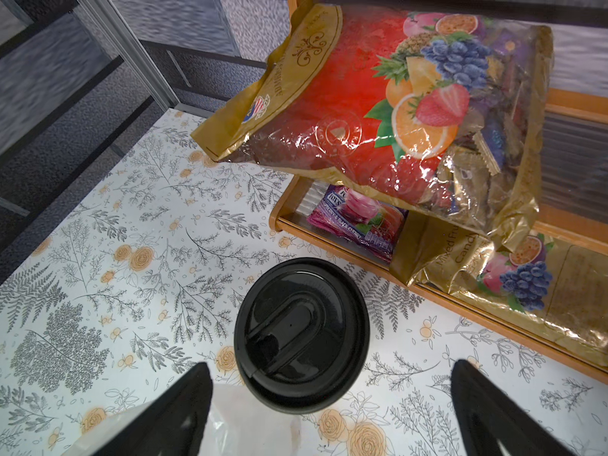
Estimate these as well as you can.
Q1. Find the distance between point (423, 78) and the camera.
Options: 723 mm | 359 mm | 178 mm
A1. 178 mm

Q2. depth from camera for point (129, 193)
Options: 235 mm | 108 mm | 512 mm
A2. 512 mm

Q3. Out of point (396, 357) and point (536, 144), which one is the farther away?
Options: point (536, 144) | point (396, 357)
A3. point (396, 357)

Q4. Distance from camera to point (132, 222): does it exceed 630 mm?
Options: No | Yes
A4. No

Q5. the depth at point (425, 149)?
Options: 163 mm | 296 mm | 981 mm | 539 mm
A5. 163 mm

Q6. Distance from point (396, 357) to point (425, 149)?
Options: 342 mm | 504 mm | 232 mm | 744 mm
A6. 232 mm

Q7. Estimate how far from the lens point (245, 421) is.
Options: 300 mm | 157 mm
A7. 300 mm

